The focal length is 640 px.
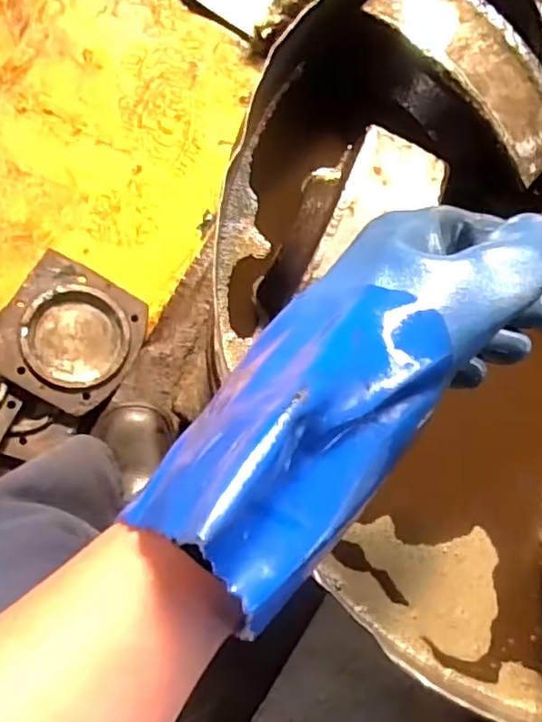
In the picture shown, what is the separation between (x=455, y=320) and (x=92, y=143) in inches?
27.98

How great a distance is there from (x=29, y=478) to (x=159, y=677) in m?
0.191

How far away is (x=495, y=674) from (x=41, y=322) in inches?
23.07

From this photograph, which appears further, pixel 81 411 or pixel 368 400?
pixel 81 411

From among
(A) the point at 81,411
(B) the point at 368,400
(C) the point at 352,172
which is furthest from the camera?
(A) the point at 81,411

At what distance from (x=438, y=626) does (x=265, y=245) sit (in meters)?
0.287

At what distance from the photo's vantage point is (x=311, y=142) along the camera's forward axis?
46.8 centimetres

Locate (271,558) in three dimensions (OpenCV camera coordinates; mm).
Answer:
(0, 63, 203)

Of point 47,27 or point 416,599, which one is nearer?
point 416,599

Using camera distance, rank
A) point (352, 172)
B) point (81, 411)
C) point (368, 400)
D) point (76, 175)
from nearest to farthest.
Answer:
point (368, 400), point (352, 172), point (81, 411), point (76, 175)

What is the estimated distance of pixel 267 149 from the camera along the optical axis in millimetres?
461

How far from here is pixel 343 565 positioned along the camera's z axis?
16.95 inches

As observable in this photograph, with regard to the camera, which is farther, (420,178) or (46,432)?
(46,432)

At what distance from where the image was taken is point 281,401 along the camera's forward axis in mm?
193

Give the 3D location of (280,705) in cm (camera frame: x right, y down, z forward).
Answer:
(1.1, 38.7, 72.2)

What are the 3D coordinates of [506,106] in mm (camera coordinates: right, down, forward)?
(155, -167, 414)

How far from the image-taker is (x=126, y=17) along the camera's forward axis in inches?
33.18

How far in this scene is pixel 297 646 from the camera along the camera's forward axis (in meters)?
0.725

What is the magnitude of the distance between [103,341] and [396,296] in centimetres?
58.7

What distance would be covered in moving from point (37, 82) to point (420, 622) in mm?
780

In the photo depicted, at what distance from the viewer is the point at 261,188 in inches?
17.97

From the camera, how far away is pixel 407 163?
41.3 centimetres

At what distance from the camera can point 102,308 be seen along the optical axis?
0.769m
